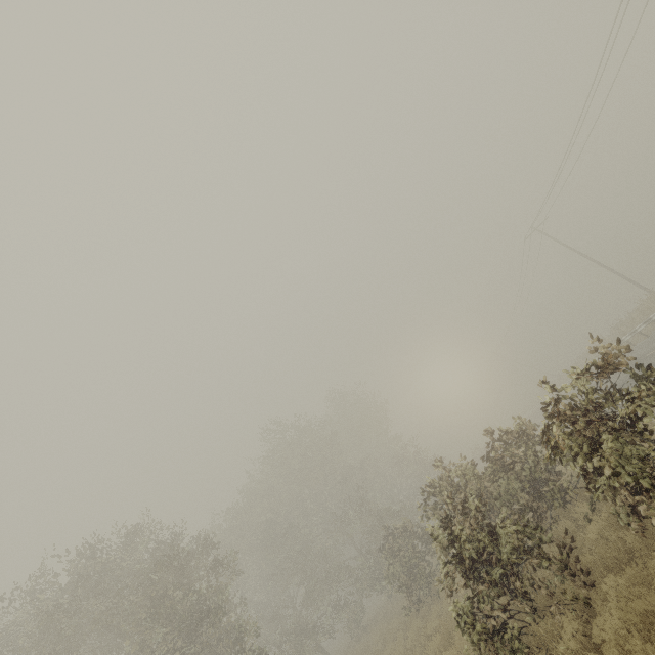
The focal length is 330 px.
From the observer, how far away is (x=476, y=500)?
7688 mm

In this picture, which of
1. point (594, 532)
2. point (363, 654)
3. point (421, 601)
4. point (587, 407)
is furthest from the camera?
point (363, 654)

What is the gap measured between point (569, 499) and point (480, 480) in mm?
2446

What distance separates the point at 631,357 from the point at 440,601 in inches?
571

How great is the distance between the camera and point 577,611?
6016 mm

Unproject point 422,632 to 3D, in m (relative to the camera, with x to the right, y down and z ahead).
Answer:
(3.57, 11.53, 12.36)

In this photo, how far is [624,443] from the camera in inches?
203

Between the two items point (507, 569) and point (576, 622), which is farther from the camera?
point (507, 569)

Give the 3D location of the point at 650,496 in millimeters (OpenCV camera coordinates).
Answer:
(5207, 2731, 5281)

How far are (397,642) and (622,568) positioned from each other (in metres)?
12.2

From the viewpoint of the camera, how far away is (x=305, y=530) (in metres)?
26.1

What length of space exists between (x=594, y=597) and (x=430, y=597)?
13.5 meters

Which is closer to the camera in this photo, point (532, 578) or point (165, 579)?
point (532, 578)

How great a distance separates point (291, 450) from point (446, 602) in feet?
62.4

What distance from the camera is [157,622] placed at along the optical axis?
12164 mm

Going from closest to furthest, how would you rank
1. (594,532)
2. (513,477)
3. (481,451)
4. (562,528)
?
1. (594,532)
2. (562,528)
3. (513,477)
4. (481,451)

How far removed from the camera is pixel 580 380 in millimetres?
5695

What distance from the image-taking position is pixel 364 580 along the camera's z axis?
23.7 m

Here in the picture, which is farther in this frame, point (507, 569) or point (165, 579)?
point (165, 579)

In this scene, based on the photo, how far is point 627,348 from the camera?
5660mm

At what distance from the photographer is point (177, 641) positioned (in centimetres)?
1241

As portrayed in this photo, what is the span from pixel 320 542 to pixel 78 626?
1688cm
